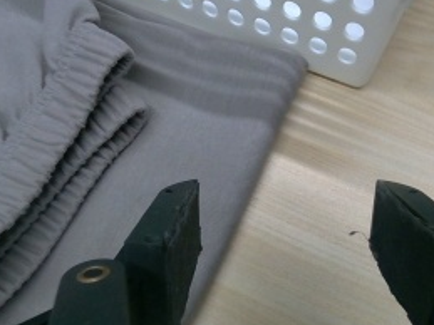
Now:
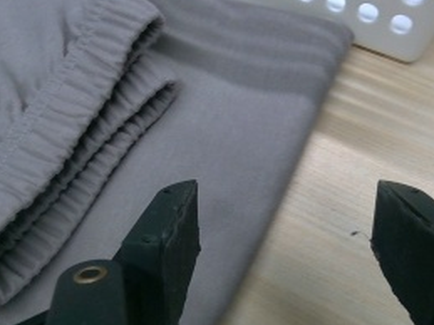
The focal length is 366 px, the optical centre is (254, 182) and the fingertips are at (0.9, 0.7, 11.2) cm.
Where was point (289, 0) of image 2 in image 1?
[248, 33]
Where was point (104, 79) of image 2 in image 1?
[79, 110]
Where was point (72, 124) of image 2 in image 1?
[50, 152]
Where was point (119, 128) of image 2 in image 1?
[94, 153]
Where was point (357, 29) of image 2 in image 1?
[310, 58]
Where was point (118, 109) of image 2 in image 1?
[92, 136]
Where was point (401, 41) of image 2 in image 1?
[349, 69]
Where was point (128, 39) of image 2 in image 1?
[100, 74]
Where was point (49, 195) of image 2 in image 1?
[29, 216]
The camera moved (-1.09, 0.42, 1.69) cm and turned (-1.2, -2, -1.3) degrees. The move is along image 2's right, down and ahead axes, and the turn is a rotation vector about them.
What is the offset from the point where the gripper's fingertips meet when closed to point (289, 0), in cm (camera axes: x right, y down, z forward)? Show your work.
Match in image 1: (248, 33)
Lens distortion: small
Corrected for the turn = (248, 33) rotated by (1.2, 2, 1.3) degrees = (264, 24)
Disparity in x = 264 - 289 = -25 px
Pixels from centre = 264 - 254 = 10 px
Depth = (focal length × move right - pixels from centre × move ahead) / disparity = (366 × (-1.09) - 10 × 1.69) / (-25) = (-398.94 - 16.9) / (-25) = -415.84 / (-25) = 16.6 cm
Right of the camera = (x - centre x) × depth / focal length = (289 - 254) × 16.6 / 366 = 1.6 cm
Down from the camera = (y - centre y) × depth / focal length = (0 - 182) × 16.6 / 366 = -8.3 cm
From the fingertips = (right, down, depth) - fingertips = (1.6, -8.3, 16.6) - (0.9, 0.7, 11.2) = (0.7, -9.0, 5.4) cm
Is that point where the fingertips would close? no
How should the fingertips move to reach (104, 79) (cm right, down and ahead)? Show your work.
Match in image 1: (79, 110)
Lens distortion: small
Corrected for the turn = (79, 110) rotated by (1.2, 2, 1.3) degrees = (95, 99)
Disparity in y = 99 - 79 = 20 px
Pixels from centre = 99 - 182 = -83 px
Depth = (focal length × move down - pixels from centre × move ahead) / disparity = (366 × 0.42 - (-83) × 1.69) / 20 = (153.72 - (-140.27)) / 20 = 293.99 / 20 = 14.7 cm
Right of the camera = (x - centre x) × depth / focal length = (104 - 254) × 14.7 / 366 = -6.0 cm
Down from the camera = (y - centre y) × depth / focal length = (79 - 182) × 14.7 / 366 = -4.1 cm
From the fingertips = (right, down, depth) - fingertips = (-6.0, -4.1, 14.7) - (0.9, 0.7, 11.2) = (-6.9, -4.8, 3.5) cm
Is that point where the fingertips would close? no
